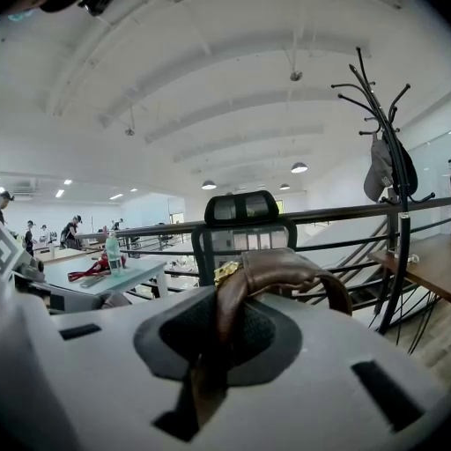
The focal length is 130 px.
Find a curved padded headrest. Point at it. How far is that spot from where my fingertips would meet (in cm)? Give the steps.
Where the fingertips would meet: pixel (211, 284), depth ≈ 10.7 cm
Curved padded headrest: pixel (255, 207), depth ≈ 63.9 cm
Forward = object depth − fingertip depth = 63.9 − 10.7 = 53.2 cm
Right of the fingertips ≈ 18.6 cm
Down from the fingertips ≈ -12.6 cm
Straight-line distance = √(forward² + right² + down²) = √(53.2² + 18.6² + (-12.6)²) = 57.7 cm
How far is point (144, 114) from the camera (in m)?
2.286
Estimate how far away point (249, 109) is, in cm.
266.7
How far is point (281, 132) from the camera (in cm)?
335.8
